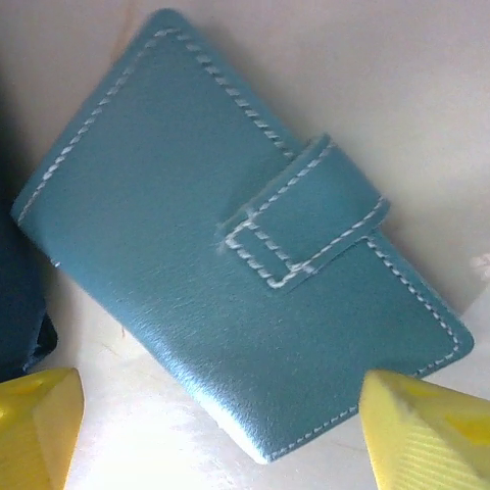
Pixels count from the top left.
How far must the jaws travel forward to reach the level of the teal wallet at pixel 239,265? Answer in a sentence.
For the fingertips to be even with the teal wallet at pixel 239,265, the arm must advance 15 mm.
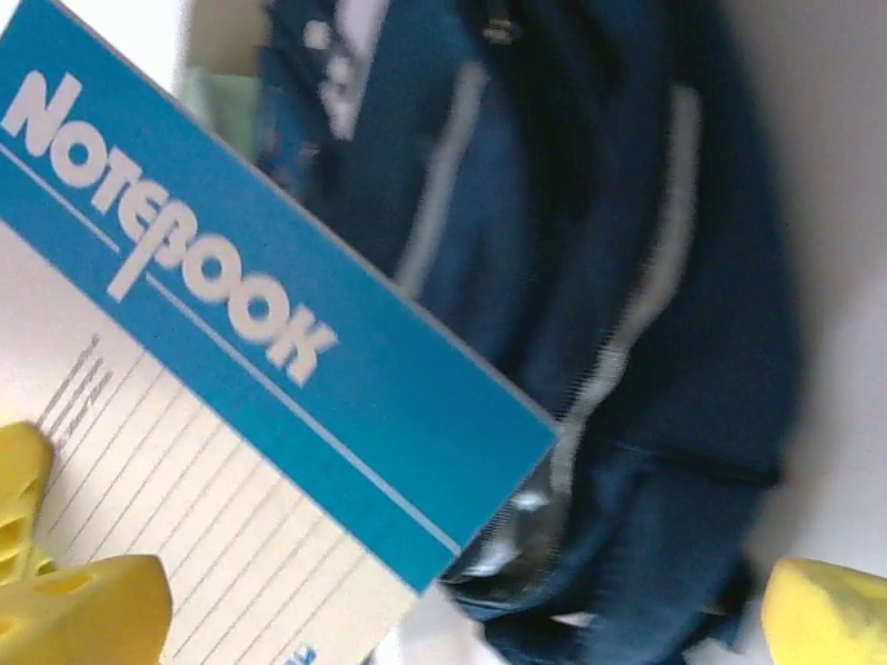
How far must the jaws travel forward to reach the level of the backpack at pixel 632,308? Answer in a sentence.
For the fingertips to be even with the backpack at pixel 632,308, the arm must advance 79 mm.
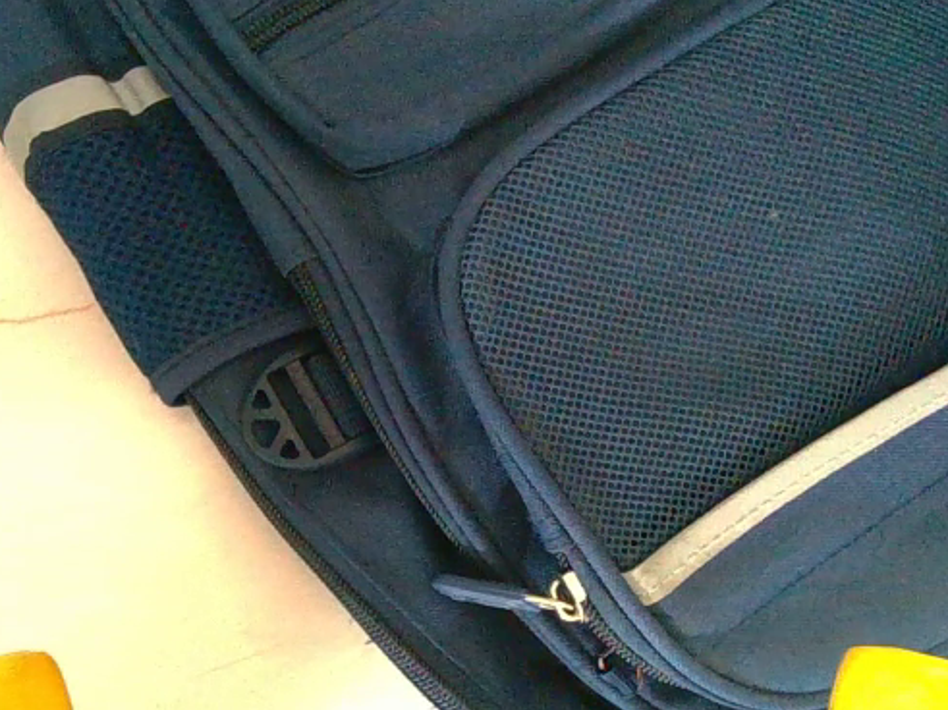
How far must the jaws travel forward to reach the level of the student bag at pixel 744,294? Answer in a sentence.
For the fingertips to be even with the student bag at pixel 744,294, the arm must advance 107 mm.
